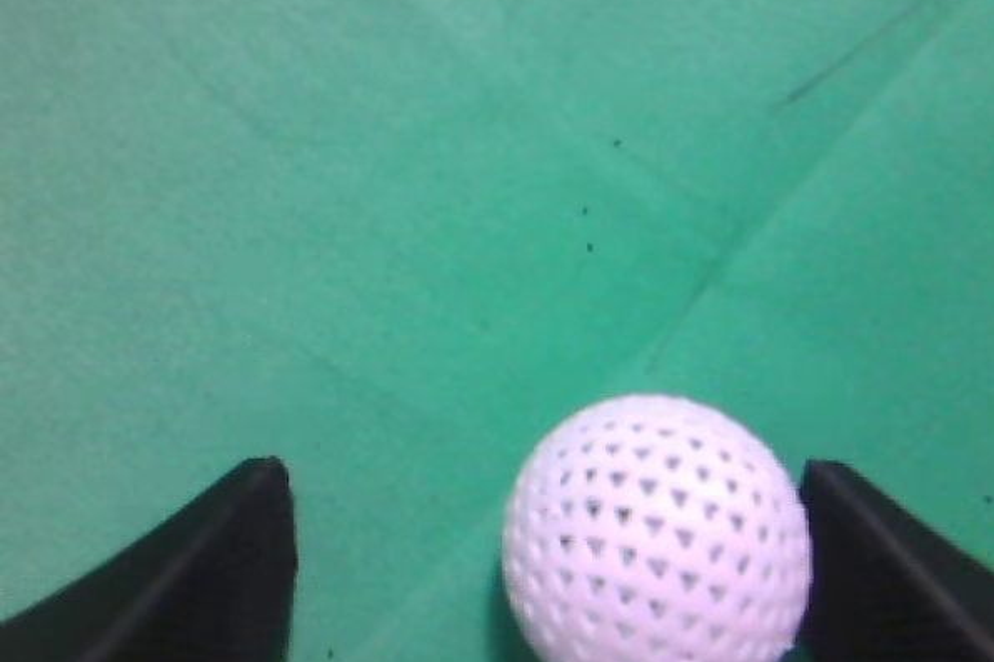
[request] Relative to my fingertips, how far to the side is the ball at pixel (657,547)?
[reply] 1.2 centimetres to the right
